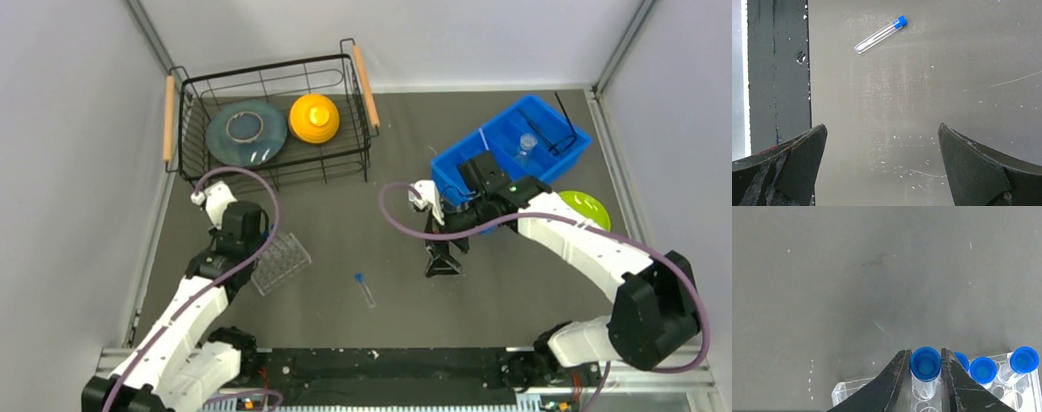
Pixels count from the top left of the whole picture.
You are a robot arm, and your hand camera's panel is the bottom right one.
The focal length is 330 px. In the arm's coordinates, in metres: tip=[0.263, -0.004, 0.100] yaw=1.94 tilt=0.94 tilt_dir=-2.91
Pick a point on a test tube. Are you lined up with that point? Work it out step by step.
Test tube: at (925, 361)
Going straight down, the gripper lands at: (924, 358)
Offset right in the image ≈ -0.002 m
Offset up in the image ≈ 0.000 m
Image right, in the arm's axes = (cos(yaw), sin(yaw)) = (cos(1.94), sin(1.94)) = (-0.361, 0.933)
Image up, in the arm's axes = (-sin(yaw), cos(yaw)) = (-0.933, -0.361)
Move = offset right * image right + offset up * image up = -0.002 * (-0.361, 0.933) + 0.000 * (-0.933, -0.361) = (0.001, -0.002) m
Target = tip + move = (0.263, -0.004) + (0.001, -0.002) = (0.264, -0.006) m
Length of the move = sqrt(0.001^2 + (-0.002)^2) = 0.002 m
Lined up (within 0.02 m)? 0.002 < 0.02, so yes
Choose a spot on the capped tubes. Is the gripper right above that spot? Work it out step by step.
Capped tubes: at (983, 369)
Going straight down, the gripper lands at: (924, 358)
Offset right in the image ≈ 0.029 m
Offset up in the image ≈ -0.006 m
Image right, in the arm's axes = (cos(yaw), sin(yaw)) = (cos(1.94), sin(1.94)) = (-0.361, 0.933)
Image up, in the arm's axes = (-sin(yaw), cos(yaw)) = (-0.933, -0.361)
Move = offset right * image right + offset up * image up = 0.029 * (-0.361, 0.933) + (-0.006) * (-0.933, -0.361) = (-0.005, 0.029) m
Target = tip + move = (0.263, -0.004) + (-0.005, 0.029) = (0.258, 0.025) m
Length of the move = sqrt((-0.005)^2 + 0.029^2) = 0.029 m
Lined up (within 0.02 m)? 0.029 >= 0.02, so no
